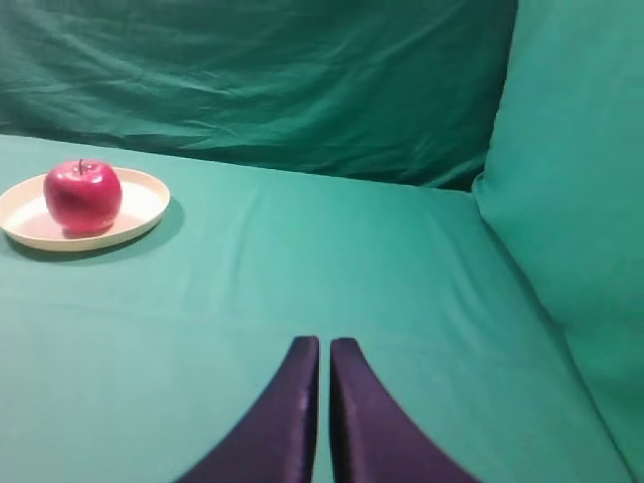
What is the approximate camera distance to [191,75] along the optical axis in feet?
2.407

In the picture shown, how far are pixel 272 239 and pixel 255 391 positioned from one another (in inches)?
8.85

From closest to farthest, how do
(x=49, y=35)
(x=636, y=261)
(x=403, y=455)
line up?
(x=403, y=455), (x=636, y=261), (x=49, y=35)

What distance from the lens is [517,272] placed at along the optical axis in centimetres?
56.5

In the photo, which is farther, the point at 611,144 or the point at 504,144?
the point at 504,144

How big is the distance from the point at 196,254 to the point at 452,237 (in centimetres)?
30.9

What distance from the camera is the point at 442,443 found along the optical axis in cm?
36.3

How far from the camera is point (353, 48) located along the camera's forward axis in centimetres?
68.8

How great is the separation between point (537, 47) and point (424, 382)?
400 millimetres

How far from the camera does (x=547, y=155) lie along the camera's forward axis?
51.6 centimetres

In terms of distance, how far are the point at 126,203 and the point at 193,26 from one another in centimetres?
27.1

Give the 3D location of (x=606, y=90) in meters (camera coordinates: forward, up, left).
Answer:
(0.423, 0.121, -0.241)

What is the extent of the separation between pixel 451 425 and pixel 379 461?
33.9 cm

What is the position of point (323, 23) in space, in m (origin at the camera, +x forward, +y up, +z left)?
(0.675, 0.284, -0.004)

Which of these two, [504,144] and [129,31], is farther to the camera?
[129,31]

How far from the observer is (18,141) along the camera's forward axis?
76.0 centimetres

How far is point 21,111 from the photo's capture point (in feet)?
2.607

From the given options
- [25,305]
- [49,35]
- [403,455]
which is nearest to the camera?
[403,455]

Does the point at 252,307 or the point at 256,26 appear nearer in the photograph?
the point at 252,307

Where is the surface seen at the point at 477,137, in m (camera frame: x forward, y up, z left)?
(0.739, 0.142, -0.232)

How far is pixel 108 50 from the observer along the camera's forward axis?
733 millimetres

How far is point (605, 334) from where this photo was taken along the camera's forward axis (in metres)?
0.399

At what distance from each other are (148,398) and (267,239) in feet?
0.804
